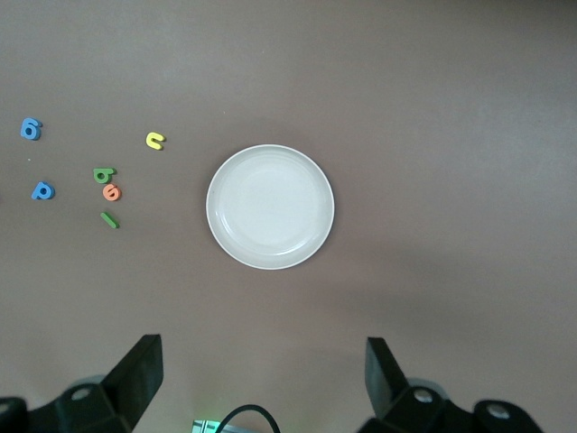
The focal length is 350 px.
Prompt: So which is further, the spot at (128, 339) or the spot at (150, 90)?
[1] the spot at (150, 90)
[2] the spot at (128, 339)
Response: 2

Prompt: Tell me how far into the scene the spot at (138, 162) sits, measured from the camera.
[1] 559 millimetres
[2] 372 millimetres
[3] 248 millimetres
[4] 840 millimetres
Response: 1

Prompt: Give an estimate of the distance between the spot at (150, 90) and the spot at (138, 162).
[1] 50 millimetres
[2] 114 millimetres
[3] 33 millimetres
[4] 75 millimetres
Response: 2

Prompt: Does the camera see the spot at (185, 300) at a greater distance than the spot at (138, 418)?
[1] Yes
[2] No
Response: 1

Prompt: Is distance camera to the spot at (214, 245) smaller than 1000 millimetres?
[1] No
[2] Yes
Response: 2

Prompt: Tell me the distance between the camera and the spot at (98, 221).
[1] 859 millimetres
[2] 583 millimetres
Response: 2

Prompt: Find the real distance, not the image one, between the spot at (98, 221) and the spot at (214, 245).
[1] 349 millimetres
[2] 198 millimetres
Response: 2

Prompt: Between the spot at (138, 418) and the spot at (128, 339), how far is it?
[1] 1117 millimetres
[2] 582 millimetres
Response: 2

